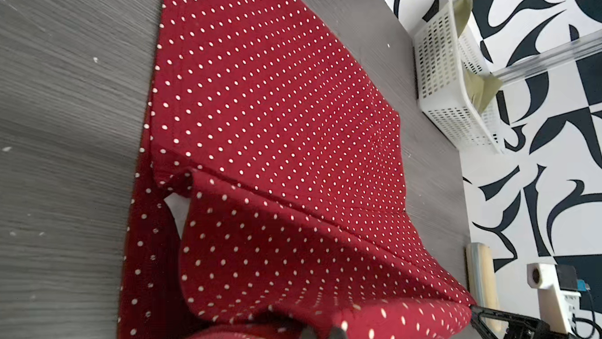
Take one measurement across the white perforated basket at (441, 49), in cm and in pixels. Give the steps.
Real span ≈ 30.6 cm
Edge pixels: (436, 14), (468, 148)
Span in the image = √((468 - 436)² + (148 - 14)²) = 138 px
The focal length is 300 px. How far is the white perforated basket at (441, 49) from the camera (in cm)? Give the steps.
Depth = focal length × real span / span in the image = 300 × 30.6 / 138 = 66.5 cm
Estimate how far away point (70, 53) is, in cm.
18.9
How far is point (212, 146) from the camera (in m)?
0.242
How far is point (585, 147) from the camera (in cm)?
71.6
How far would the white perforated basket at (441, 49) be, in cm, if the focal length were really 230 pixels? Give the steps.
Depth = focal length × real span / span in the image = 230 × 30.6 / 138 = 51.0 cm
